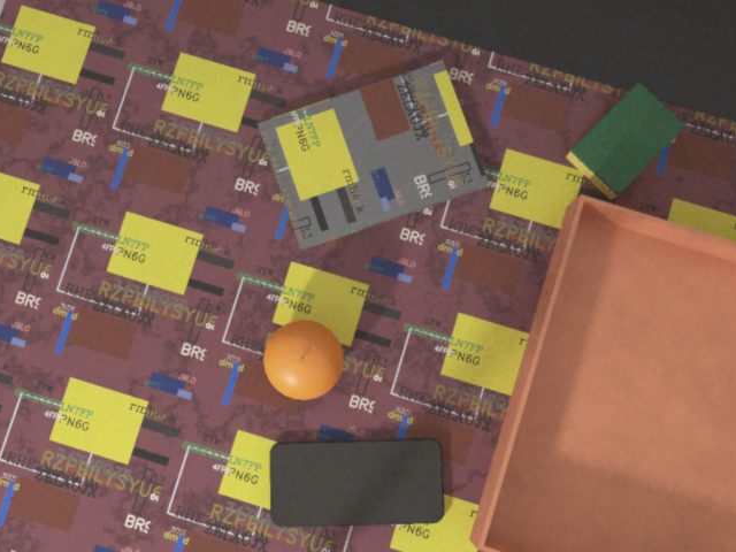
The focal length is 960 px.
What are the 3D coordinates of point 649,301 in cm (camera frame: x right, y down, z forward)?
(25.8, 2.4, 89.8)

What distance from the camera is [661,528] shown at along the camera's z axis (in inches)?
34.35

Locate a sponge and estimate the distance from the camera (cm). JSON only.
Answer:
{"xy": [626, 140], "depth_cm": 89.1}

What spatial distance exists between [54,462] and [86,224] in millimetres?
221

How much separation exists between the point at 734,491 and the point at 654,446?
80mm

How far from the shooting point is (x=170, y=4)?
925 mm

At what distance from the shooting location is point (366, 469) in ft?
2.84

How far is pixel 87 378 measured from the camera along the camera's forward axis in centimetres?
87.9

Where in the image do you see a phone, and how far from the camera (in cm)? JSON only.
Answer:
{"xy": [357, 482], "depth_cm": 86.5}

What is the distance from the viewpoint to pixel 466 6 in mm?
1459

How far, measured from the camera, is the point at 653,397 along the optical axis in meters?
0.89

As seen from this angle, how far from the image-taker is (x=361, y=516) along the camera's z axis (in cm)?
86.2

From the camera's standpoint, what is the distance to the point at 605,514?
0.87m

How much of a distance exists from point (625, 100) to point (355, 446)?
0.40 meters

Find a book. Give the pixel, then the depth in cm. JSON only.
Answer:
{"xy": [373, 155], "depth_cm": 90.2}

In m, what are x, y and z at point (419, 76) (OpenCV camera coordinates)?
(0.048, -0.188, 0.912)

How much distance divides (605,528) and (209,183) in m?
0.48
